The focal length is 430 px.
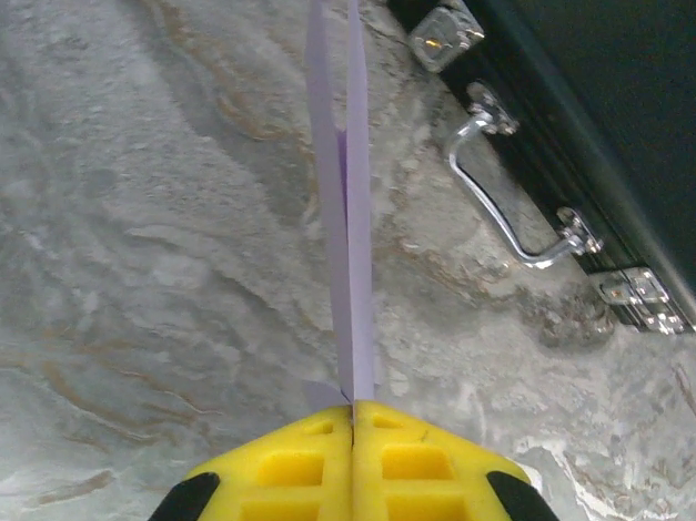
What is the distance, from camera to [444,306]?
0.832 ft

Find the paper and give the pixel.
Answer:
[346, 217]

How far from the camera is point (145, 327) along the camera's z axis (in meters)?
0.184

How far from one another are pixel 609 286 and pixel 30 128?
0.330 m

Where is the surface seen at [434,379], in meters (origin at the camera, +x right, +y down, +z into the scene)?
(0.049, 0.067, 0.243)

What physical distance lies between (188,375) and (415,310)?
123mm

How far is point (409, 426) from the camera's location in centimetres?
7.9

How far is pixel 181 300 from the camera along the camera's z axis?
192 mm

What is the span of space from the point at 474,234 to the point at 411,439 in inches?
8.44

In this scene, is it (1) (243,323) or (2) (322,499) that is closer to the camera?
(2) (322,499)

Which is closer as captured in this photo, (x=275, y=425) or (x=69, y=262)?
(x=69, y=262)

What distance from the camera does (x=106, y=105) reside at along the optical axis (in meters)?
0.190

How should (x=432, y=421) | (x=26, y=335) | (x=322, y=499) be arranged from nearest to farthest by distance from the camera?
1. (x=322, y=499)
2. (x=26, y=335)
3. (x=432, y=421)

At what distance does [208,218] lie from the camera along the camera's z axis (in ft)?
0.663

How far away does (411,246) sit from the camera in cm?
24.9

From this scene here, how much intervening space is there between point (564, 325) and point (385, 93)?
194mm

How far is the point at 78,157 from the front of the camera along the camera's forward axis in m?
0.182

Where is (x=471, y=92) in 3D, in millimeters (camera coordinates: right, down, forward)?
(72, -99, 254)
